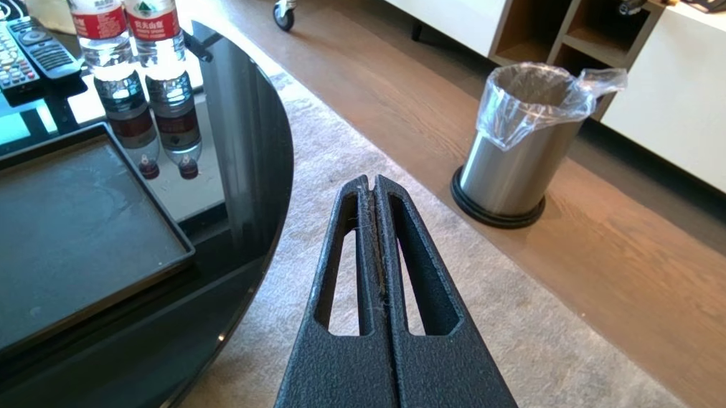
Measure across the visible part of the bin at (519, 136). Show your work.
Physical span ≈ 37.3 cm
Edges: (469, 214), (564, 69)
Span in pixels = √((564 − 469)² + (214 − 69)²) = 173 px
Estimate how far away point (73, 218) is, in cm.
46.7
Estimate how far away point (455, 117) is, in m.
1.411
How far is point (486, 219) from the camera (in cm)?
110.2
